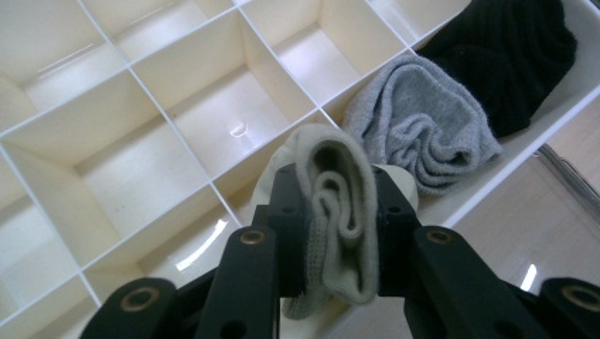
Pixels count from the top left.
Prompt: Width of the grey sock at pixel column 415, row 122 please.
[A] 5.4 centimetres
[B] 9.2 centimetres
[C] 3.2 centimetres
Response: [A]

